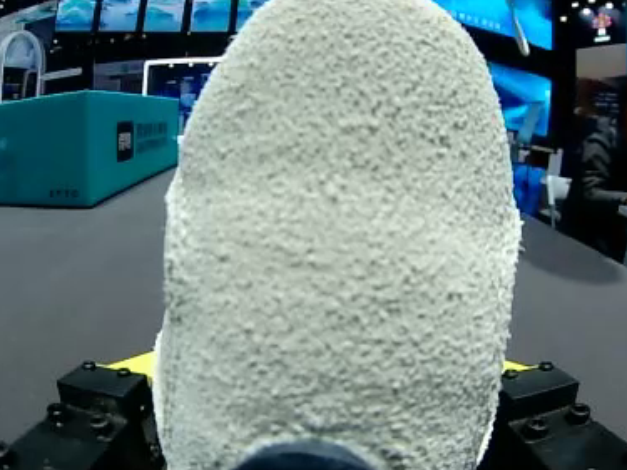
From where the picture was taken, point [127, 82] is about 4.142 m away.
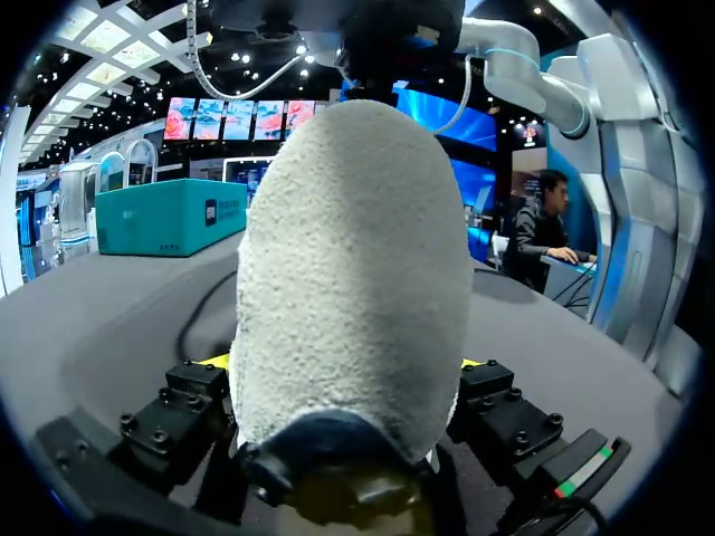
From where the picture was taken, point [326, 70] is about 3.809 m away.
